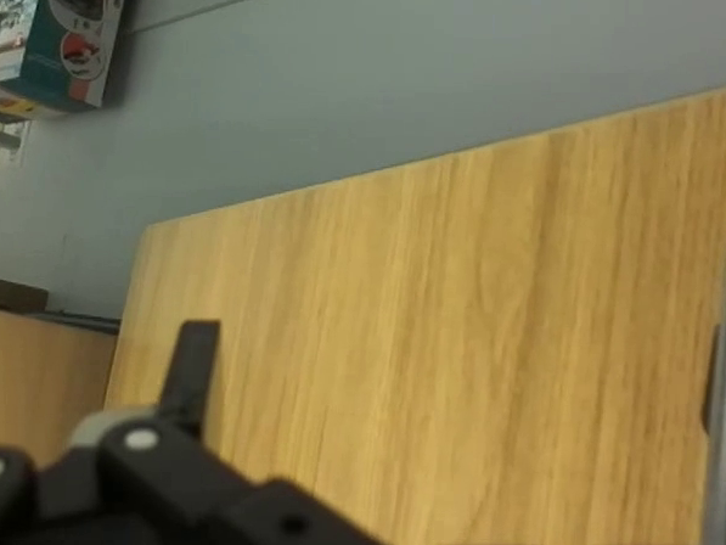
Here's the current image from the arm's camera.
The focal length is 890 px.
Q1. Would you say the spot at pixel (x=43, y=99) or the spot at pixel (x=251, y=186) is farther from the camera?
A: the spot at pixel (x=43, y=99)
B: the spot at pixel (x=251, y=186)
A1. A

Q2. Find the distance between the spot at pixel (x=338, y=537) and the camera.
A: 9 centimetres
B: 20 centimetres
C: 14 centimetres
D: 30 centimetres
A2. A

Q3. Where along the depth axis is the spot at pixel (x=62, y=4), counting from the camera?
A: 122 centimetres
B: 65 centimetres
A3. A

